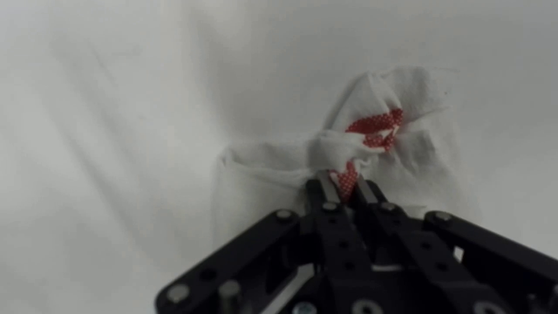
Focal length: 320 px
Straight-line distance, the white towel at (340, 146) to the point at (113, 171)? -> 13.2 cm.
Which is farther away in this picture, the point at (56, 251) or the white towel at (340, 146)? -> The point at (56, 251).
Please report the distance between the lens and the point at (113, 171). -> 18.9 cm.
